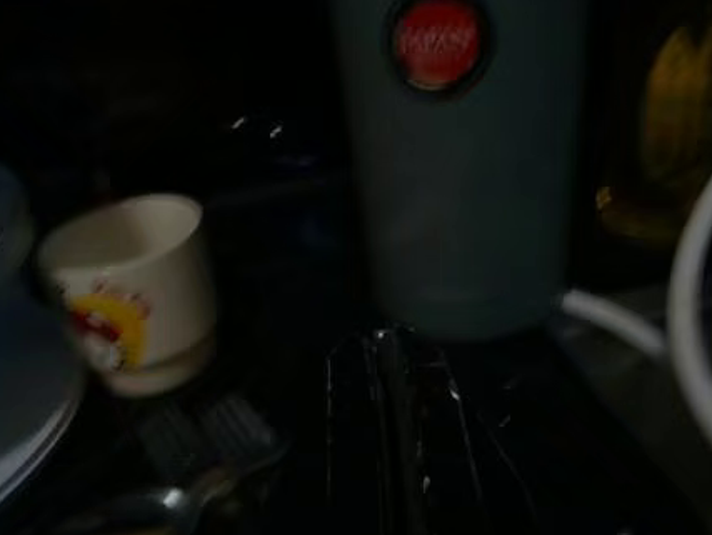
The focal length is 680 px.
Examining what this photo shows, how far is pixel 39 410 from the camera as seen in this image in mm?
314

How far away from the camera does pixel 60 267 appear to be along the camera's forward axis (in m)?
0.313

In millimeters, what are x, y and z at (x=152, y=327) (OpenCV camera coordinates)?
(-97, 28, 320)

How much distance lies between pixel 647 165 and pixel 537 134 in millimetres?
137

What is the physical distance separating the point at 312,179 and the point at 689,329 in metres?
0.232

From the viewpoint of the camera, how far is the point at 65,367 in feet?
1.118

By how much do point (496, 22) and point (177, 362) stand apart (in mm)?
215

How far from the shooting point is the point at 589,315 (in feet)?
1.223

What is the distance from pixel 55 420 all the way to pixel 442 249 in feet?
0.649

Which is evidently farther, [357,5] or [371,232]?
[371,232]

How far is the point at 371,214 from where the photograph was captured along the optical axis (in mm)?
344

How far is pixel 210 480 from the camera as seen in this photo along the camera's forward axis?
28.3cm

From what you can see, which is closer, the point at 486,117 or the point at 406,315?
the point at 486,117

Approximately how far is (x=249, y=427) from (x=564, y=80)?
0.679 ft

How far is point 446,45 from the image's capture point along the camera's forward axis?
271 millimetres

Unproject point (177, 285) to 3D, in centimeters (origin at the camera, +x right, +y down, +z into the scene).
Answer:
(-8.5, 0.8, 32.0)

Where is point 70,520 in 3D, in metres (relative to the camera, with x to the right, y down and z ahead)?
(-0.116, 0.103, 0.272)

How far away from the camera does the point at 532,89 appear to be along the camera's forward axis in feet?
0.934

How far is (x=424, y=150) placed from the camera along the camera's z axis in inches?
11.78

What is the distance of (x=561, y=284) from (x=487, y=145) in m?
0.105
